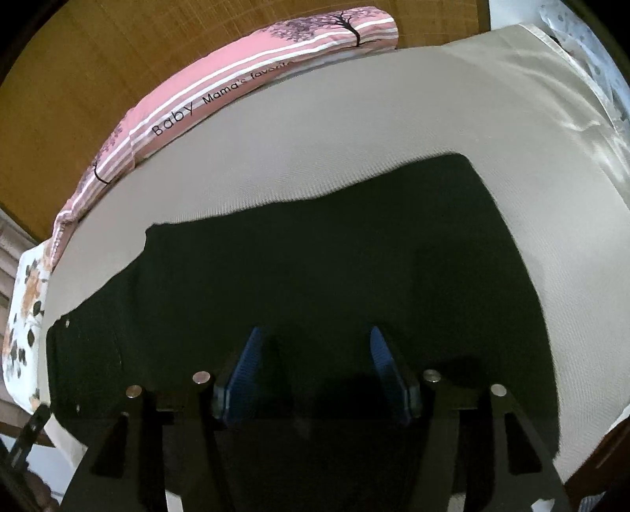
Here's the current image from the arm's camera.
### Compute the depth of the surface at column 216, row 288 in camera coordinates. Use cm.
About 15.9 cm.

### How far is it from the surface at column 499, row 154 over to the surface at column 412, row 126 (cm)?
About 9.0 cm.

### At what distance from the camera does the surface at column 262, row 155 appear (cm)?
About 23.7 cm.

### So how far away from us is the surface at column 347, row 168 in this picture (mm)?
About 190 mm.

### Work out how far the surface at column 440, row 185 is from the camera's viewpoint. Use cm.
About 13.8 cm.

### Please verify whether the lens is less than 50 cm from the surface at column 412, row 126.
Yep.

